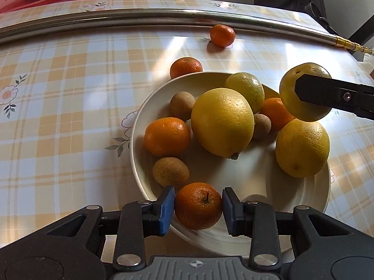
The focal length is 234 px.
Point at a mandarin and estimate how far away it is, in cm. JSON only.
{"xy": [198, 206], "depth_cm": 13.1}
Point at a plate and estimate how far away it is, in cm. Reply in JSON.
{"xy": [139, 125], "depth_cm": 19.6}
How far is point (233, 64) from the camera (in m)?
0.32
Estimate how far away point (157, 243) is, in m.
0.16
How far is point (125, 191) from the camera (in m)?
0.18
